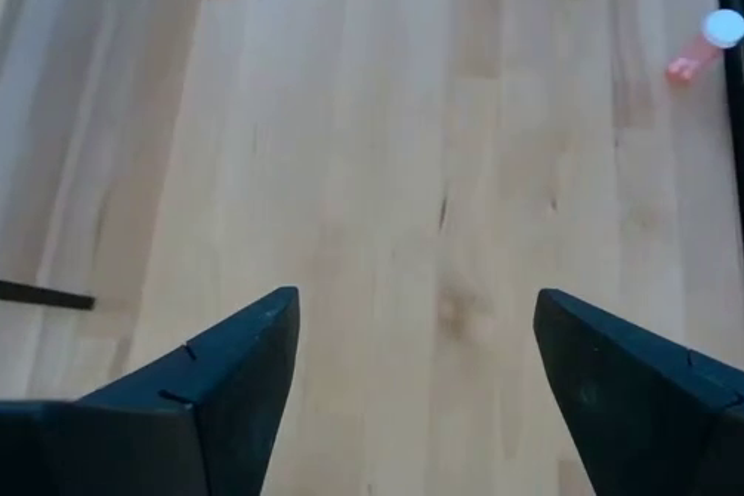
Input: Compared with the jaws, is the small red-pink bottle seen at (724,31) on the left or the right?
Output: right
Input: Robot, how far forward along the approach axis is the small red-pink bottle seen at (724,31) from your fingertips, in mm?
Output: 283 millimeters
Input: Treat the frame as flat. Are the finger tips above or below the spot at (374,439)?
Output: above
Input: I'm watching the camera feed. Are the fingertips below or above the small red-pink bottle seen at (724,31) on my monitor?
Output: below
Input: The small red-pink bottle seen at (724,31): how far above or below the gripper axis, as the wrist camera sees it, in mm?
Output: 77 millimeters up
